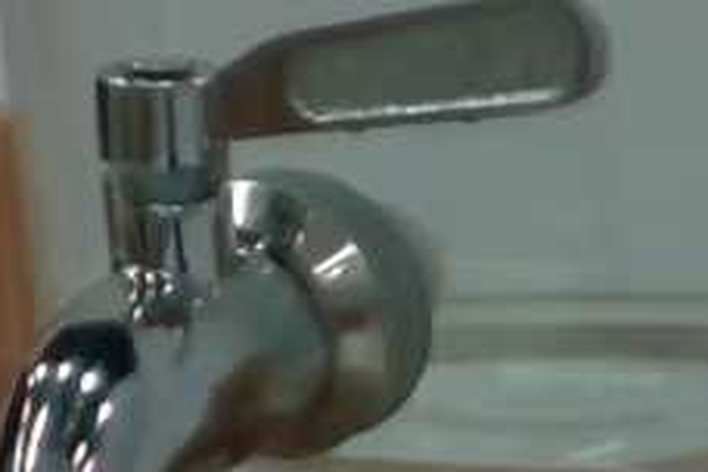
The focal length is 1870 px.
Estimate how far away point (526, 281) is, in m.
0.23
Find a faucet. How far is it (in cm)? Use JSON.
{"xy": [256, 321], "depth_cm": 20.3}
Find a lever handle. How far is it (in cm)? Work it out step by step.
Location: (510, 54)
Edges: (398, 15), (413, 122)
Span in the image = sqrt((413 - 398)^2 + (122 - 15)^2) = 108 px
Real span ≈ 1.0 cm
Depth = focal length * real span / span in the image = 1870 * 1.0 / 108 = 17.3 cm
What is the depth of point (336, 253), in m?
0.21
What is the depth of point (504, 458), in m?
0.23
